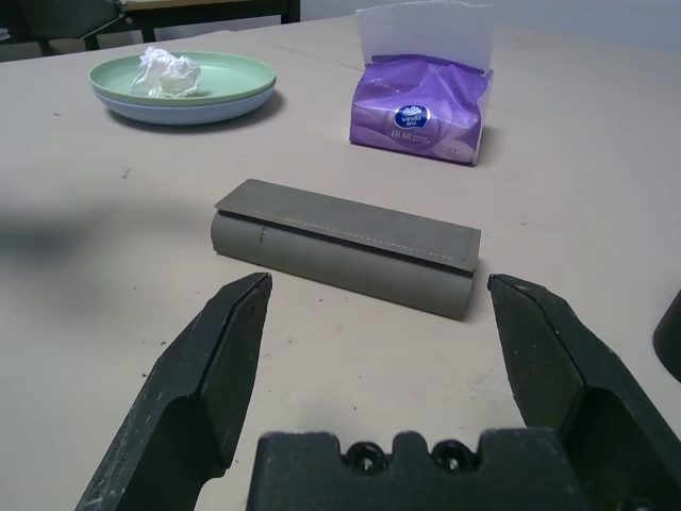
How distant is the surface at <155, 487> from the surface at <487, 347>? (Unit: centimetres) 17.3 cm
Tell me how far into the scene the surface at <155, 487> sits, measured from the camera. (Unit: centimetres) 6.7 cm
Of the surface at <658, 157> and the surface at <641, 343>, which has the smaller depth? The surface at <641, 343>
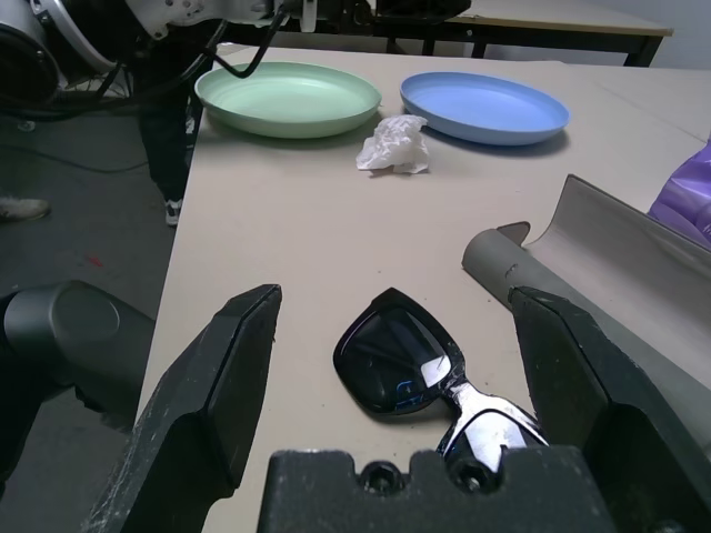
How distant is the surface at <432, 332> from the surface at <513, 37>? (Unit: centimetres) 117.0 cm
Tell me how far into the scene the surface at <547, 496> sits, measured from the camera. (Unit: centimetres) 5.7 cm
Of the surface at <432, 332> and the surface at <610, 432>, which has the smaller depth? The surface at <610, 432>
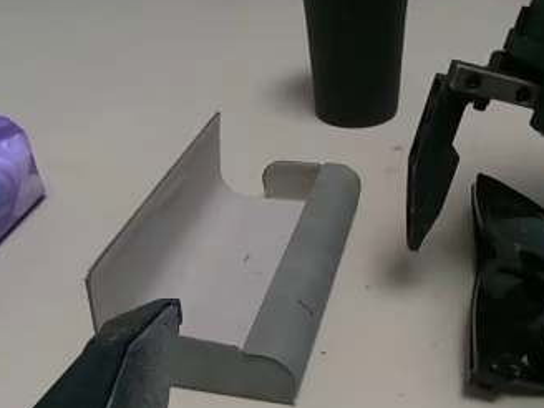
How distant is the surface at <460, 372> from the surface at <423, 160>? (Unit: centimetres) 8.7 cm
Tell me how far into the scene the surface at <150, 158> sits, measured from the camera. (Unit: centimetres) 43.9 cm
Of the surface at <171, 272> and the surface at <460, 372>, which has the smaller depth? The surface at <460, 372>
